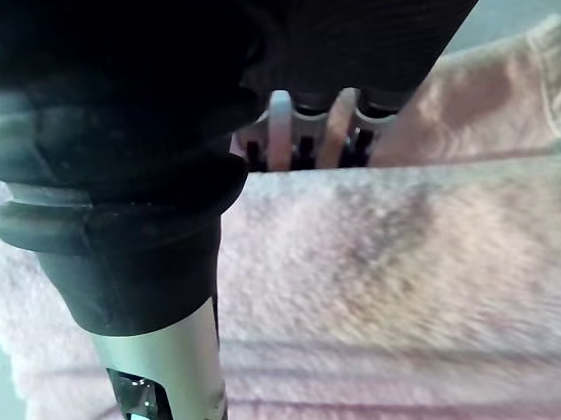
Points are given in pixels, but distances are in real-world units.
**Next, the distance between pixel (32, 194) and pixel (427, 69).**
9.0 centimeters

**Distance from camera to pixel (538, 382): does it exceed 7 centimeters? Reply YES or NO.**
YES

**Say the depth of pixel (32, 194).**
5.1 centimeters

**Hey, which is nearer the camera, pixel (454, 18) or pixel (75, 127)?**
Pixel (75, 127)

